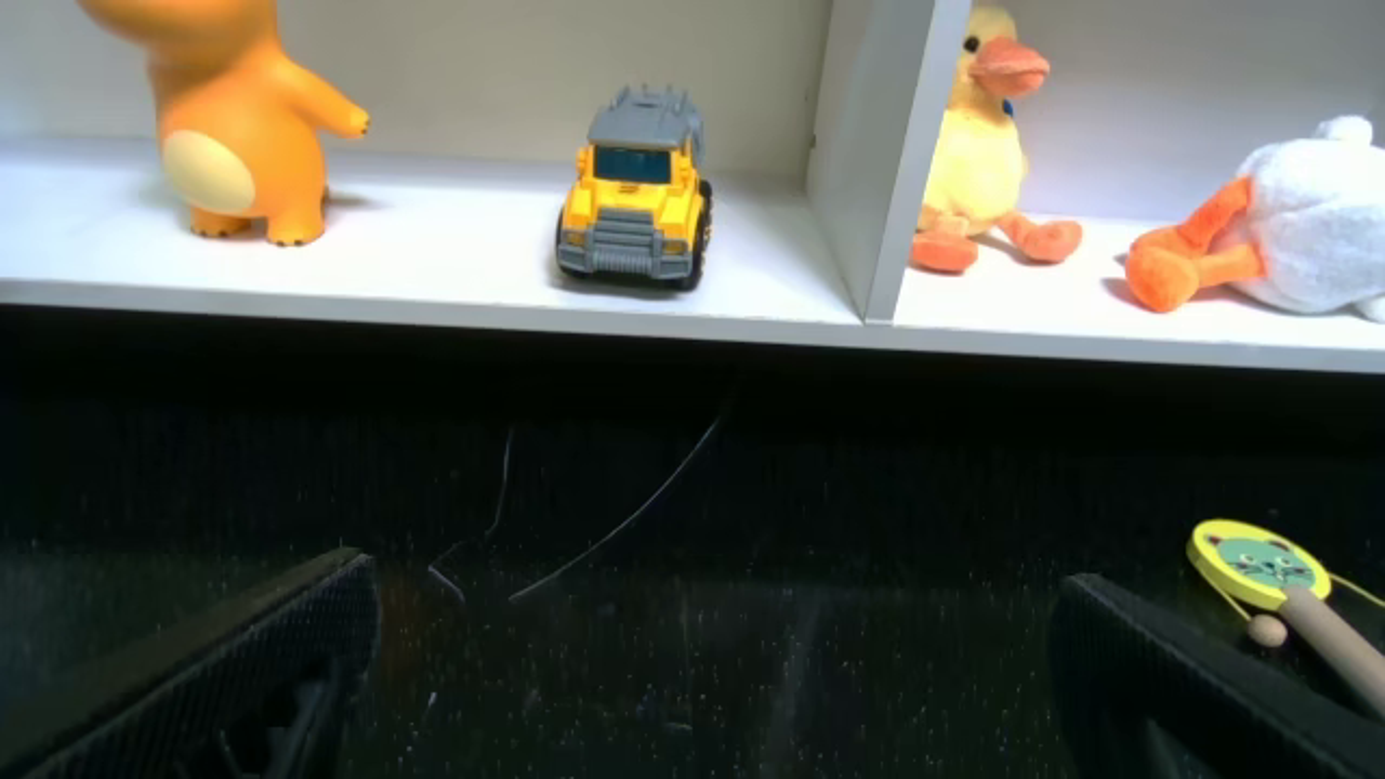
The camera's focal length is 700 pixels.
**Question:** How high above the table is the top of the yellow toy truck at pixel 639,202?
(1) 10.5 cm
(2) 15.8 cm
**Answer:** 2

